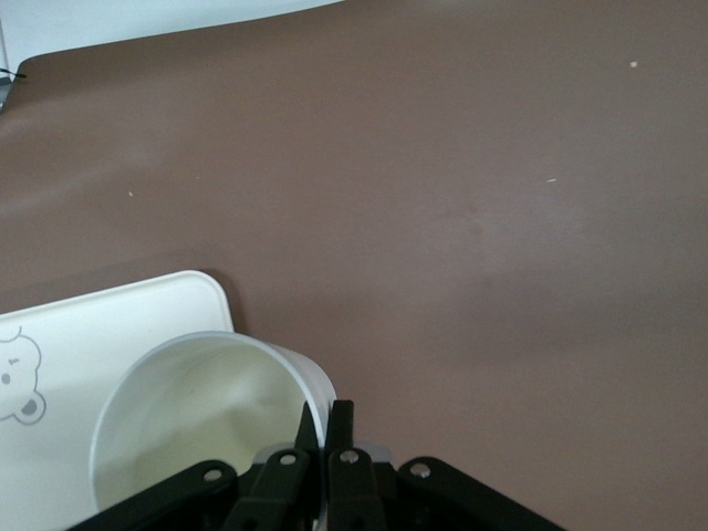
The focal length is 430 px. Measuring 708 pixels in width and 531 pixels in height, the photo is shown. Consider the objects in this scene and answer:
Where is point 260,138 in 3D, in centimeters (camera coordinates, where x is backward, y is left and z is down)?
(-38.9, 8.8, -11.7)

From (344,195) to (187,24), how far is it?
220 millimetres

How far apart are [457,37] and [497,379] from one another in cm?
31.0

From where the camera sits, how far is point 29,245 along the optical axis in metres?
0.394

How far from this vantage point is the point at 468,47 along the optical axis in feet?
1.261

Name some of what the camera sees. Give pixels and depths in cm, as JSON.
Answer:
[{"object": "tray", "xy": [99, 322], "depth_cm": 38.9}]

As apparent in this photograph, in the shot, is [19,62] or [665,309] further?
[19,62]

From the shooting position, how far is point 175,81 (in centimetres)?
39.3

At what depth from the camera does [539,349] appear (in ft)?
1.240

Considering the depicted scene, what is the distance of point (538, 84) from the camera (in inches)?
15.03

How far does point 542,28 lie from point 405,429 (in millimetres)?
381

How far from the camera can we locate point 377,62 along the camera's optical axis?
387mm

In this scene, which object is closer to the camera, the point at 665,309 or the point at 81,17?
the point at 665,309

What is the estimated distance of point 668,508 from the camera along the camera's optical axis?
37.1 cm

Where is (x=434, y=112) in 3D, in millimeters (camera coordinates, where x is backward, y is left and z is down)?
(-385, -70, -140)

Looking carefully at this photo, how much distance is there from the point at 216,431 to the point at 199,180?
0.259 m

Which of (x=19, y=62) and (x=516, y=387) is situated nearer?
(x=516, y=387)

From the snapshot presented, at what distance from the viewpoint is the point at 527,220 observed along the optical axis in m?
0.380
